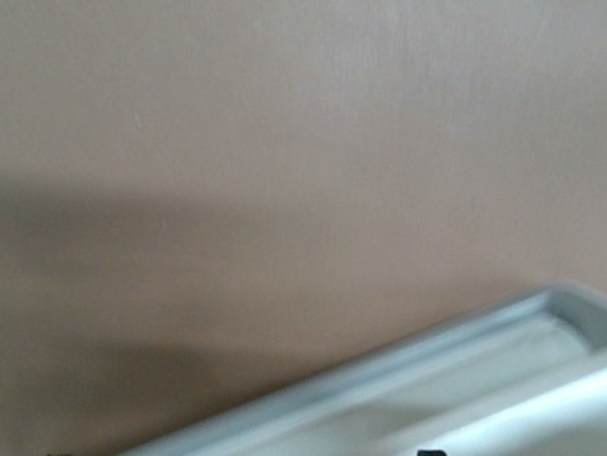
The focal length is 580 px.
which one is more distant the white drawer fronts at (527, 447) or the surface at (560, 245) surface at (560, 245)
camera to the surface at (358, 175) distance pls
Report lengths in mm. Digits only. 256
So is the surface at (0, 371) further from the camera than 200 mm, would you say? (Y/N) Y
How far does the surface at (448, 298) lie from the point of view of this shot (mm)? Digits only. 273
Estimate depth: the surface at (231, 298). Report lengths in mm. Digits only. 262
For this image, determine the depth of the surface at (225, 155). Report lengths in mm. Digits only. 247
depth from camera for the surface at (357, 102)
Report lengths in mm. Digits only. 249
